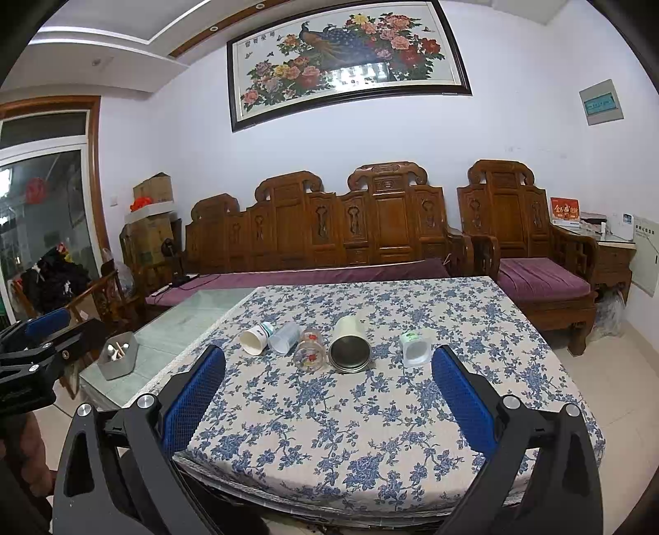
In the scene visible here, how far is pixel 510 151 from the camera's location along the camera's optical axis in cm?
124.2

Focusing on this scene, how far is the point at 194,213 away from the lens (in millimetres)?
1997

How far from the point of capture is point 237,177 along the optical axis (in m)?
1.839

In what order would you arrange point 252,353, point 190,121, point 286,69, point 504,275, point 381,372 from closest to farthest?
point 381,372 < point 252,353 < point 504,275 < point 286,69 < point 190,121

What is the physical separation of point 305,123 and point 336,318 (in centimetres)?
148.6

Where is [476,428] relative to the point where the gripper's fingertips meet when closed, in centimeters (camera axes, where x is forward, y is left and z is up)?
(-6.4, -5.0, -1.6)

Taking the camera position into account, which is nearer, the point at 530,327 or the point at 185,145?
the point at 530,327

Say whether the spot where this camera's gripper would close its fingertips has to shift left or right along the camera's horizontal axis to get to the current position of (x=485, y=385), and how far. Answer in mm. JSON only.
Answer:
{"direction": "right", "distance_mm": 58}

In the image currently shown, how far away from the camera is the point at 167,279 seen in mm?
1807

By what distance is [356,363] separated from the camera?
525 millimetres

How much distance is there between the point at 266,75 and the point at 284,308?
1.828 m

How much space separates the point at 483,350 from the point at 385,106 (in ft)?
5.294

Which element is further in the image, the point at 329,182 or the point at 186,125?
the point at 186,125

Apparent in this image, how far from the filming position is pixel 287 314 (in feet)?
2.712

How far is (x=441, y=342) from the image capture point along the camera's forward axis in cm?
55.2

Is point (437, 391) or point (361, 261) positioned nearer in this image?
point (437, 391)

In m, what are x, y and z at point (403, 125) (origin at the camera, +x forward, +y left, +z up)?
(1.418, -0.498, 1.015)

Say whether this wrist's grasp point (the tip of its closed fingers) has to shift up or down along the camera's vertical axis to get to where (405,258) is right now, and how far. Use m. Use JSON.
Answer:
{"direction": "up", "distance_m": 0.158}

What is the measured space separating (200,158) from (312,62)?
1.249 metres

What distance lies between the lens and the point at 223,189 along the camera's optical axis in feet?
6.246

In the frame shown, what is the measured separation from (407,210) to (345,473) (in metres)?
1.513

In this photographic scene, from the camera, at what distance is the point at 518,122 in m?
1.145

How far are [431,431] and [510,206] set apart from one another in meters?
1.591

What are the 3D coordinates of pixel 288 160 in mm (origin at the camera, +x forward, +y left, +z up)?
(1698, 292, 856)

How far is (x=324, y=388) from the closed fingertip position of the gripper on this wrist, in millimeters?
394

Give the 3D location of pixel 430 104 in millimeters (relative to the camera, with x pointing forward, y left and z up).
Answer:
(1313, -689, 1164)

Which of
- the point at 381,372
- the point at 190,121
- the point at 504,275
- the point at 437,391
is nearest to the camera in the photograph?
the point at 437,391
